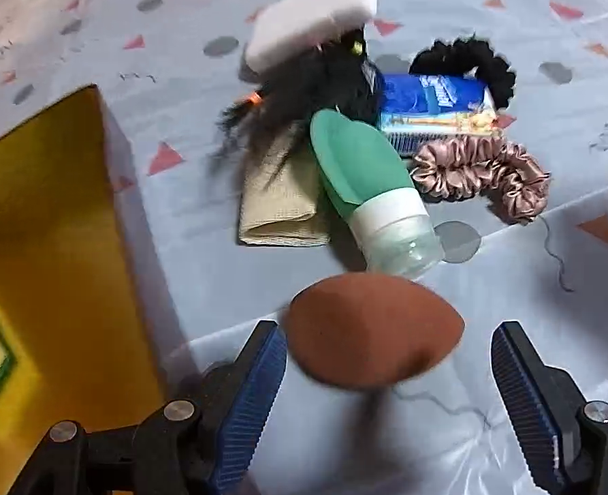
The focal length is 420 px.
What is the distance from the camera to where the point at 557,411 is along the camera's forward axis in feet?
0.22

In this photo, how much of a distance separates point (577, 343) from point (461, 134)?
0.436ft

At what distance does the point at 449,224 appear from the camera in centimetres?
21.5

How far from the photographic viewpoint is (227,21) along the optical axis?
346mm

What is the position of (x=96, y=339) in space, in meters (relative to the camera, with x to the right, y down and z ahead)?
(-0.115, 0.050, 0.205)

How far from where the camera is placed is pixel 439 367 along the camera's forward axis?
7.01 inches

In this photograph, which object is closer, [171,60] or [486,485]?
[486,485]

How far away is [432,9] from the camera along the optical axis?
1.070ft

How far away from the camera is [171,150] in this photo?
0.864 ft

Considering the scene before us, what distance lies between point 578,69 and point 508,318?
24.2 cm

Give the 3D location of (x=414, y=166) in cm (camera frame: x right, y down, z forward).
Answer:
(6.1, -4.5, 22.3)

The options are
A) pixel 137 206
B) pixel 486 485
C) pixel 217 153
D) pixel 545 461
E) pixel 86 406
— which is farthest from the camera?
pixel 217 153

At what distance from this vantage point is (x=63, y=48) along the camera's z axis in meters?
0.37

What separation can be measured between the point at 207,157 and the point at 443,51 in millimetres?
168

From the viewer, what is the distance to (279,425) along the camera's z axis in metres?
0.17

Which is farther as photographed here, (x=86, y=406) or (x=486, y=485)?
(x=86, y=406)

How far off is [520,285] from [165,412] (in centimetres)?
17.9

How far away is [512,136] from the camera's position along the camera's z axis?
0.24m

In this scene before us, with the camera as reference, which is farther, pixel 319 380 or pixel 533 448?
pixel 319 380

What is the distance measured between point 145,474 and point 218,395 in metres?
0.03

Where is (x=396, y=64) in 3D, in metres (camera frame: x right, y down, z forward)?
(0.066, -0.137, 0.287)

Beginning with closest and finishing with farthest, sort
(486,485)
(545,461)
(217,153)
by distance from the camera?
1. (545,461)
2. (486,485)
3. (217,153)

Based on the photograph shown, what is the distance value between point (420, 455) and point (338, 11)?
0.799 feet
